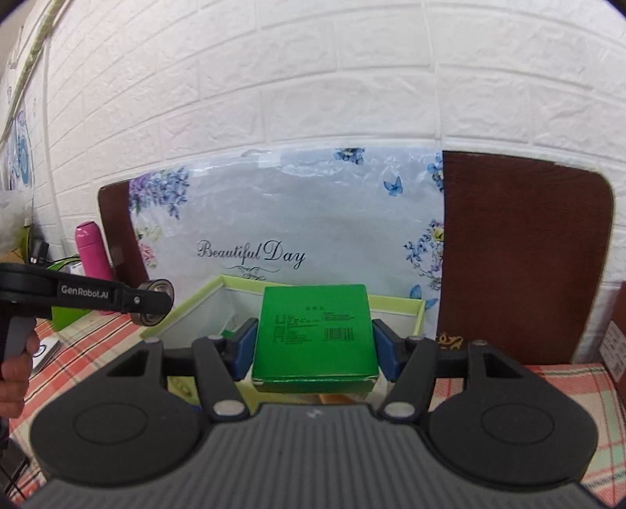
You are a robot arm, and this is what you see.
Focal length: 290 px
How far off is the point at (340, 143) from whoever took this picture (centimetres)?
The camera is 30.4 cm from the point at (340, 143).
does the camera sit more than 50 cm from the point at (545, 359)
Nope
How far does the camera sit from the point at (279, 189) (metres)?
The point at (279, 189) sits about 0.324 m away.
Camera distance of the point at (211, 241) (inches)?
Somewhere near 15.4 in.
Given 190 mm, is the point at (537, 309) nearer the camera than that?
Nope
